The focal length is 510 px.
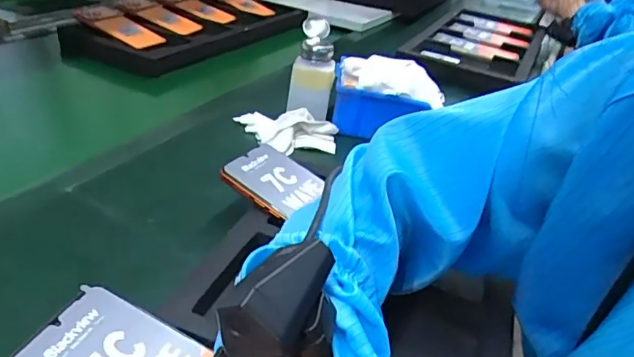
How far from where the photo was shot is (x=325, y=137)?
2.023ft

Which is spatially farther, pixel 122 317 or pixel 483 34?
pixel 483 34

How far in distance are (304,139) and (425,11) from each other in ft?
2.270

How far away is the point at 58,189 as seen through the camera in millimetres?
455

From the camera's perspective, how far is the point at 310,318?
0.234m

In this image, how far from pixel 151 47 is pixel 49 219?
47.2cm

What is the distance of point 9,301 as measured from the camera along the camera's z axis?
347 mm

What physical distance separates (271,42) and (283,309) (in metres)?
0.783

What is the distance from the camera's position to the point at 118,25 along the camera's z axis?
81.5cm

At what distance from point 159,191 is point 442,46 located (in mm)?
652

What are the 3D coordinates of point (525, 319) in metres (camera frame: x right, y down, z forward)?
(0.131, 0.089, 0.327)

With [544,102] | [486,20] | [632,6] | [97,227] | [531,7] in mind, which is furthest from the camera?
[531,7]

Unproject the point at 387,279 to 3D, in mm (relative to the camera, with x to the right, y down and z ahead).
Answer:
(43, 61, 308)

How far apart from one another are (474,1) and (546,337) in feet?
4.236

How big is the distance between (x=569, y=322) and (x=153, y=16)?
32.36 inches

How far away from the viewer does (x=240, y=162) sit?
456 millimetres

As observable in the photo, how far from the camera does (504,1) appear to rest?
142.1cm

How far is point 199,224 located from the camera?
46.0cm

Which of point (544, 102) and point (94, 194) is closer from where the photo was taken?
point (544, 102)

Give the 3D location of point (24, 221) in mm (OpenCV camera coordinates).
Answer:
(-243, 35, 406)

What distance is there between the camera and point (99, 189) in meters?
0.455

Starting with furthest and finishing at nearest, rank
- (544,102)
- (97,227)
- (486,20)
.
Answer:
(486,20) → (97,227) → (544,102)

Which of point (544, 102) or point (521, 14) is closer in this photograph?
point (544, 102)
